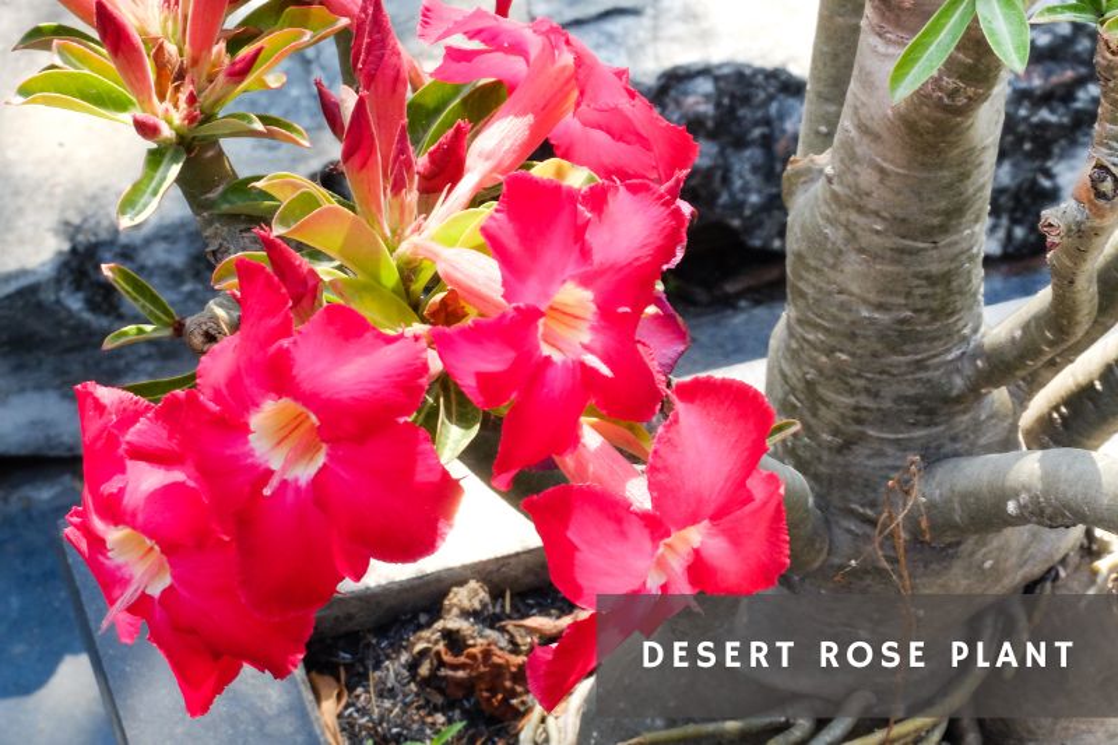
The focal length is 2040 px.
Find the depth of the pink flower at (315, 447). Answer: ~43.9 centimeters
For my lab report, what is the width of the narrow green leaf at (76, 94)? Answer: ~1.1 centimeters
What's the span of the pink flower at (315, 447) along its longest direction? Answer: ~6.8 centimeters
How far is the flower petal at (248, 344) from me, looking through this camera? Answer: ~42.7 centimeters
